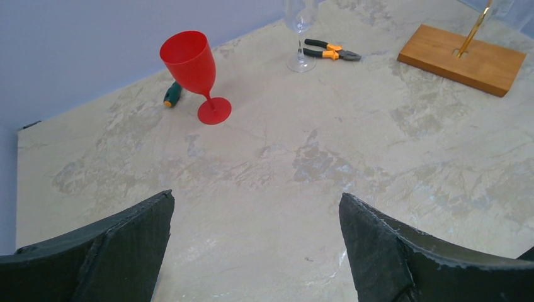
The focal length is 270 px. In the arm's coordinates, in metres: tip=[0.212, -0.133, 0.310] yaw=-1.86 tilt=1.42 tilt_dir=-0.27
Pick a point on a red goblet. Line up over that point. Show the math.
Red goblet: pixel (197, 67)
Going straight down, the gripper lands at: (291, 278)
Offset right in the image: about -0.130 m
Offset up in the image: about 0.296 m
Image right, in the arm's axes = (cos(yaw), sin(yaw)) = (cos(-1.86), sin(-1.86)) = (-0.285, -0.958)
Image up, in the arm's axes = (-sin(yaw), cos(yaw)) = (0.958, -0.285)
Move = offset right * image right + offset up * image up = -0.130 * (-0.285, -0.958) + 0.296 * (0.958, -0.285) = (0.321, 0.040) m
Goal = tip + move = (0.212, -0.133) + (0.321, 0.040) = (0.533, -0.093) m
Distance to move = sqrt(0.321^2 + 0.040^2) = 0.323 m
Already lined up (within 0.02 m)? 0.323 >= 0.02, so no
